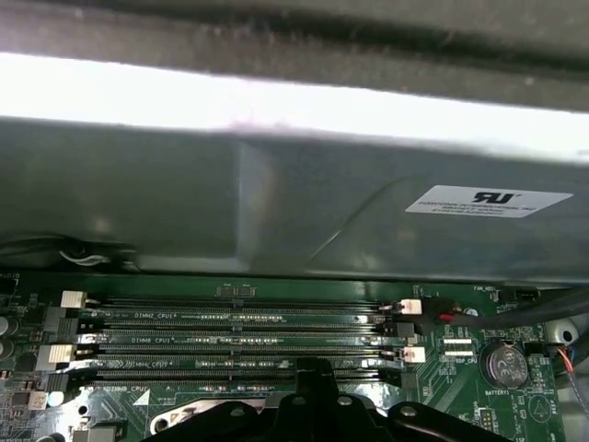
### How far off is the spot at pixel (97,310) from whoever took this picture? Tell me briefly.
The z-distance from the camera to the spot at pixel (97,310) is 15.5cm.

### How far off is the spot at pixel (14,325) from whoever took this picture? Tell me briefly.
The z-distance from the camera to the spot at pixel (14,325) is 15.1cm.

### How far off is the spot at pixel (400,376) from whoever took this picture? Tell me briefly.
The z-distance from the camera to the spot at pixel (400,376) is 15.2cm.

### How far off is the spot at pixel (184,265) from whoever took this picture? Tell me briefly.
The z-distance from the camera to the spot at pixel (184,265) is 16.6cm.

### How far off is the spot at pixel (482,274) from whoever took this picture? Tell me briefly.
The z-distance from the camera to the spot at pixel (482,274) is 17.6cm.

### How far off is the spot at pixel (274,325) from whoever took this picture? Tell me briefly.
The z-distance from the camera to the spot at pixel (274,325) is 16.8cm.

